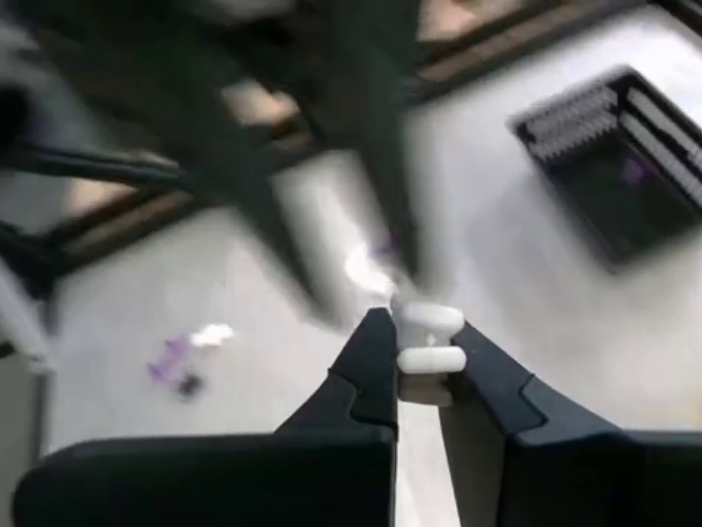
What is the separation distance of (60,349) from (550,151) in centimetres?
52.2

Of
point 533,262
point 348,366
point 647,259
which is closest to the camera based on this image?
point 348,366

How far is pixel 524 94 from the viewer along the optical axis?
0.468 m

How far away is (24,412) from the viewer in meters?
0.489

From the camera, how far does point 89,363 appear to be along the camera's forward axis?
0.493 meters

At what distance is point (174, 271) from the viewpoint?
51.4cm

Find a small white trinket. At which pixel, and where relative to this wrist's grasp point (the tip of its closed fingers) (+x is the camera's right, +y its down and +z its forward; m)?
[429, 340], offset (-0.003, -0.003, -0.014)

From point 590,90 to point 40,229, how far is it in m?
0.597

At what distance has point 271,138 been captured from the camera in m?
0.532

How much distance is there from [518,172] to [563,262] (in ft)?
0.332

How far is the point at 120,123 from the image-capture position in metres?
0.105

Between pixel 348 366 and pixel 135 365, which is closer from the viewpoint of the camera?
pixel 348 366

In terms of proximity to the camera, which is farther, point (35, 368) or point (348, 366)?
point (35, 368)

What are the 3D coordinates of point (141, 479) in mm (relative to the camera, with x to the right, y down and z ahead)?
(-15, 16, 36)

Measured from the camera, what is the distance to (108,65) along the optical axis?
0.091 m

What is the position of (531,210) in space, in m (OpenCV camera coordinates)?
(0.156, -0.046, 0.404)

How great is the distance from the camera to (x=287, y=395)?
1.313ft

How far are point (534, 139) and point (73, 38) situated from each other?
1.256ft
